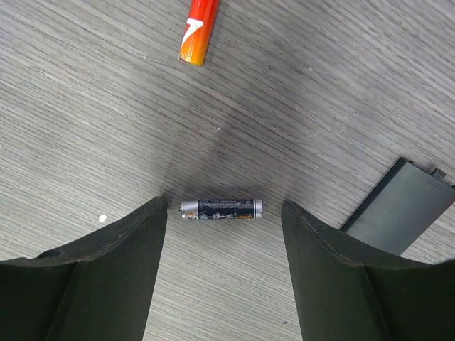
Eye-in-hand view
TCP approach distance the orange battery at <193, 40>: 2.8 centimeters
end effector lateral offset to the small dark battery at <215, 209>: left by 0.4 centimeters
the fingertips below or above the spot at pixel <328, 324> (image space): above
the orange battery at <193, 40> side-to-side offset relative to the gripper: left by 1.1 centimeters
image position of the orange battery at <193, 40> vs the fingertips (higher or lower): higher
